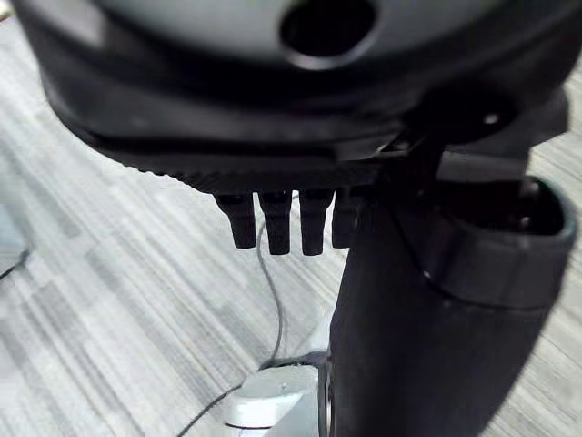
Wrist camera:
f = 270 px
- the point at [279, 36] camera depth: 39 millimeters
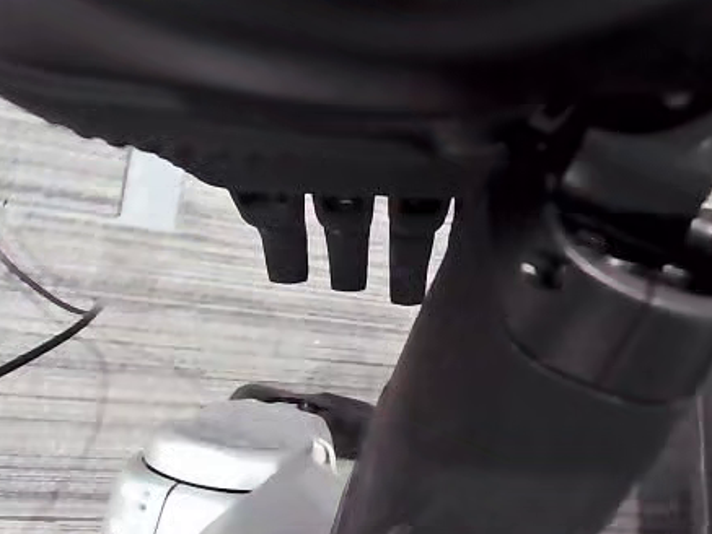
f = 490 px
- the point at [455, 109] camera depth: 53 millimeters
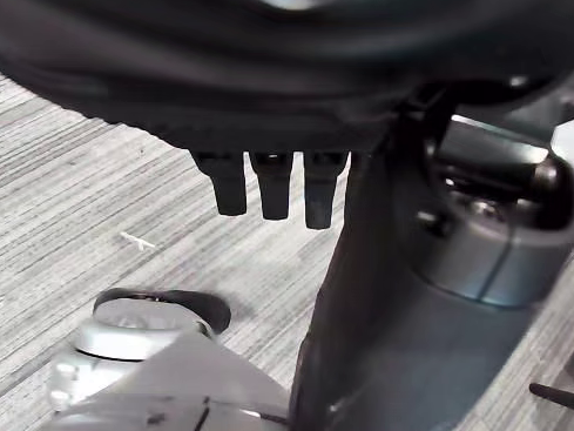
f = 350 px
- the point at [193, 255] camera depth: 590 millimeters
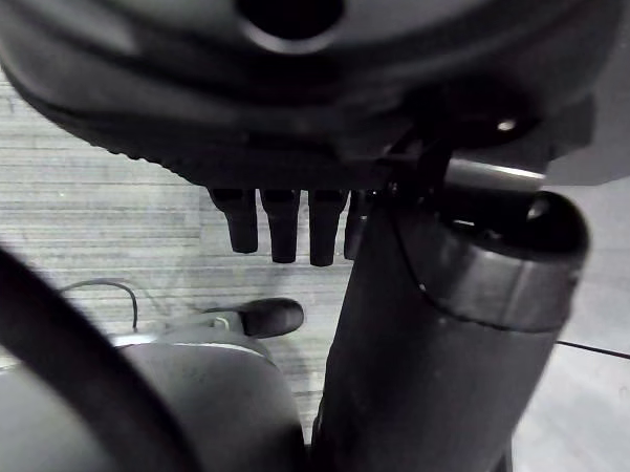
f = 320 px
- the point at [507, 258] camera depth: 42 millimeters
